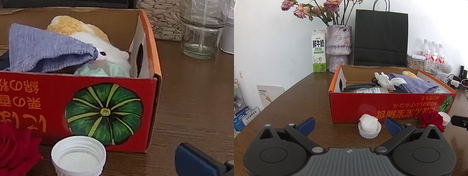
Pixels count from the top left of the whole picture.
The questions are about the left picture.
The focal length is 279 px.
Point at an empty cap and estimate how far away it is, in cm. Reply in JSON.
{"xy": [78, 158], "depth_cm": 20.2}
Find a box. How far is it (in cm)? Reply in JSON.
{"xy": [10, 104], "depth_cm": 21.7}
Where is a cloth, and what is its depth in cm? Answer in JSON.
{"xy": [46, 50], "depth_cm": 25.2}
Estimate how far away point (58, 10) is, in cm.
40.7
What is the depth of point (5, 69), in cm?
29.3
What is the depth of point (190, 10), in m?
0.40
